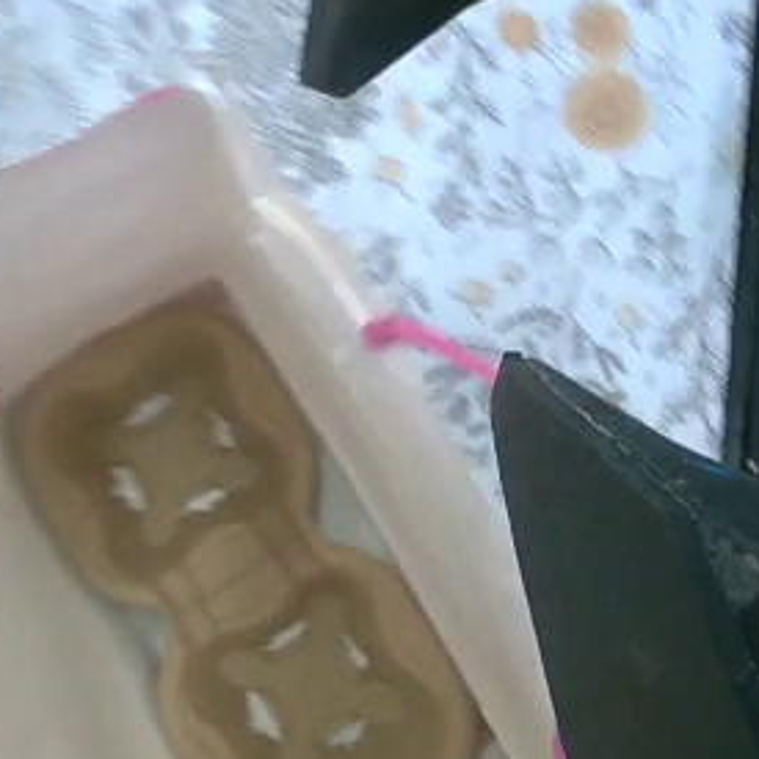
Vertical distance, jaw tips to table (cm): 32.8
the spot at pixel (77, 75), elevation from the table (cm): 0.0
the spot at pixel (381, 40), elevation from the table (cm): 31.0
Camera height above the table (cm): 47.8
